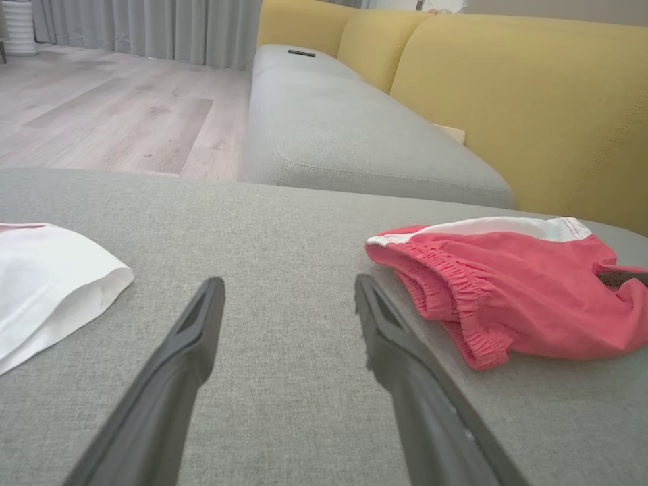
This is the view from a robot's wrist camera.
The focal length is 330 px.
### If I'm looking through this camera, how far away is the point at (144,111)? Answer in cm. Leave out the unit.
174.0

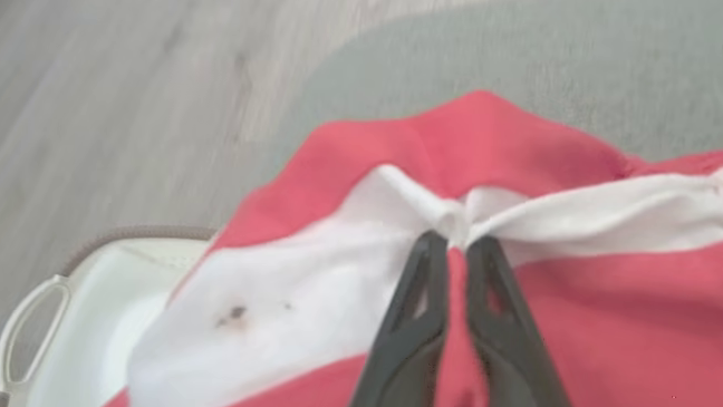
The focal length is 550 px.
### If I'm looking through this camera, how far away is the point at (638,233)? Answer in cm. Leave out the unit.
11.3

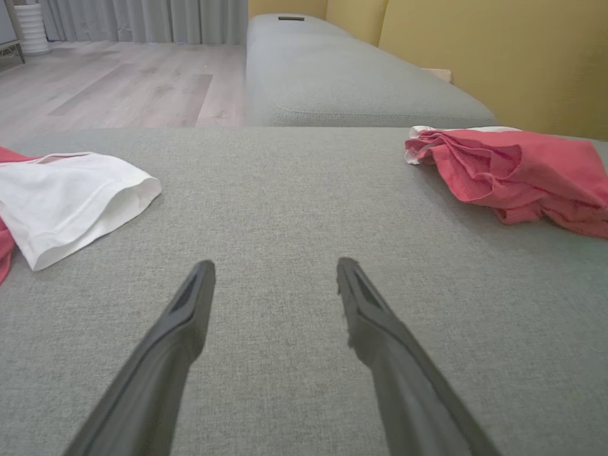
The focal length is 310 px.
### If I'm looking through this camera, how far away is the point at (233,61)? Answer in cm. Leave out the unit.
265.0

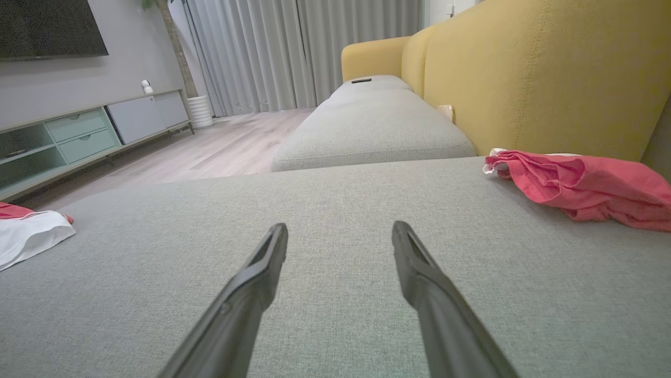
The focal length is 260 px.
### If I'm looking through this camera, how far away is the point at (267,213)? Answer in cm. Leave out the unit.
33.2

